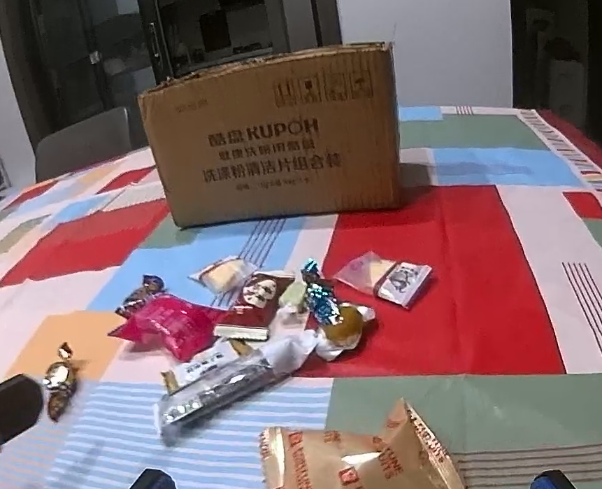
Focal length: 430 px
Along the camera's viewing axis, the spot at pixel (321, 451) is 14.9 cm out.
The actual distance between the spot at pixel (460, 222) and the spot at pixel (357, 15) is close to 129.9 cm.
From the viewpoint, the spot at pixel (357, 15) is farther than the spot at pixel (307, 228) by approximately 98.3 cm.
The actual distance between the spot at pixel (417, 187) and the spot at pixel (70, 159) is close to 97.7 cm.
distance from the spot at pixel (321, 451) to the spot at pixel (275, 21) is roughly 186.0 cm
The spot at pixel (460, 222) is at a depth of 36.0 cm.
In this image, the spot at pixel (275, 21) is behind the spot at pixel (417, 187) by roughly 124.2 cm.
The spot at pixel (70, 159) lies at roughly 104.4 cm from the camera.
